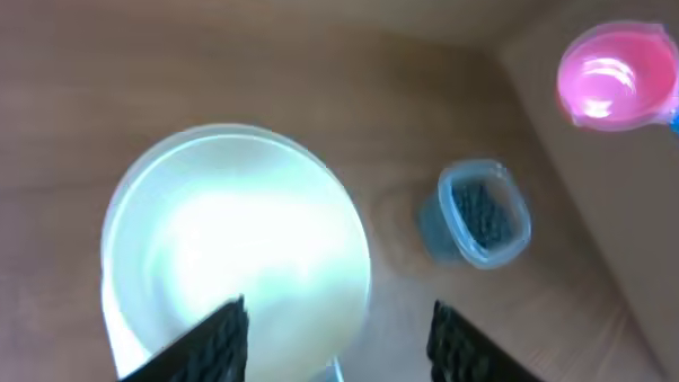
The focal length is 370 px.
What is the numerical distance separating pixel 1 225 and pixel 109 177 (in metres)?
0.072

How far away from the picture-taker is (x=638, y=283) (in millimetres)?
732

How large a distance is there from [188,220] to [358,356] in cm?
20.6

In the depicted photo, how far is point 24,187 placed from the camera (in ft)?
0.846

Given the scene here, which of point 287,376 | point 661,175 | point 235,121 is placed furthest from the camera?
point 661,175

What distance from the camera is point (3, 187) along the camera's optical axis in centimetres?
25.2

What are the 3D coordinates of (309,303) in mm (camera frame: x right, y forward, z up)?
(-24, 288, -89)

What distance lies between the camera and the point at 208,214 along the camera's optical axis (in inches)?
10.93

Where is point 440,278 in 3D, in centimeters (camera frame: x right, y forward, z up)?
(12.7, 45.8, -11.1)

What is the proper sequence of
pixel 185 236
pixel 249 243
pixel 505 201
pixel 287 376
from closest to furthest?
pixel 287 376 < pixel 185 236 < pixel 249 243 < pixel 505 201

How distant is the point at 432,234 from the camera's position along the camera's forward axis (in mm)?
448

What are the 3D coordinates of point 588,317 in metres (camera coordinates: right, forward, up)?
(0.438, 0.632, -0.223)

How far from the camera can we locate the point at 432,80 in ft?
2.133

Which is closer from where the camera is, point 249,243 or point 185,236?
point 185,236

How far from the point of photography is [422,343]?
0.401 metres

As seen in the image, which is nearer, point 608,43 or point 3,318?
point 3,318

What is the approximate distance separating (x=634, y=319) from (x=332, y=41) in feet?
2.655

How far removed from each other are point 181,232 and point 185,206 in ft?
0.062

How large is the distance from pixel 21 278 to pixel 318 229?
0.200m

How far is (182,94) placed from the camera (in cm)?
35.7

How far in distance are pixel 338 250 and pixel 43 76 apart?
10.82 inches

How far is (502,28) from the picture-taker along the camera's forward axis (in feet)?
2.527

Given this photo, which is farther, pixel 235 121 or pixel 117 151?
pixel 235 121
